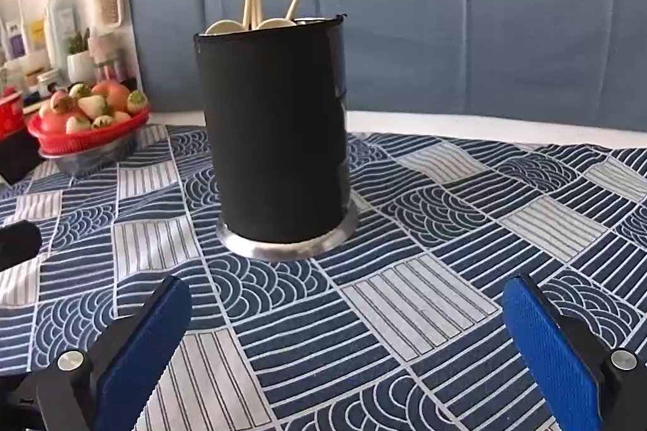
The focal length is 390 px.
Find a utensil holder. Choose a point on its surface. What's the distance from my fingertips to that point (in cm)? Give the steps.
Where the fingertips would meet: pixel (345, 277), depth: about 12.9 cm
Utensil holder: pixel (274, 87), depth: about 22.8 cm
Forward = object depth - fingertip depth = 22.8 - 12.9 = 9.9 cm
Right of the fingertips: about -4.1 cm
Down from the fingertips: about -8.6 cm
Straight-line distance = sqrt(forward^2 + right^2 + down^2) = sqrt(9.9^2 + (-4.1)^2 + (-8.6)^2) = 13.7 cm
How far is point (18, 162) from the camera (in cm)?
42.8
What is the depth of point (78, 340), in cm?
19.2
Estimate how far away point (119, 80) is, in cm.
62.5
